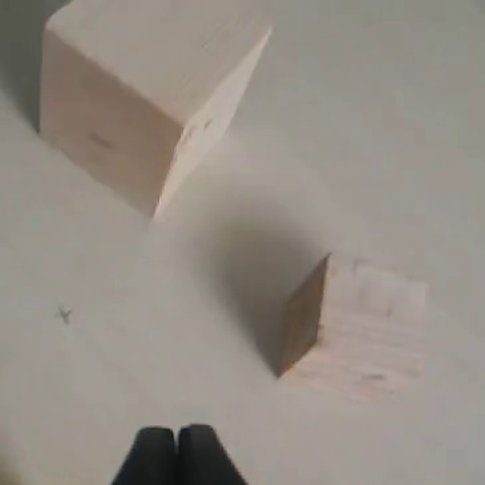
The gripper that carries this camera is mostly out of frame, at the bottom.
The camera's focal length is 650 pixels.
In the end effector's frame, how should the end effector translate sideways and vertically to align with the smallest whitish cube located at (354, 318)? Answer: Move the gripper 8.7 centimetres to the right and 4.3 centimetres down.
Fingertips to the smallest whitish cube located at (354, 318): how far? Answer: 20.3 centimetres away.
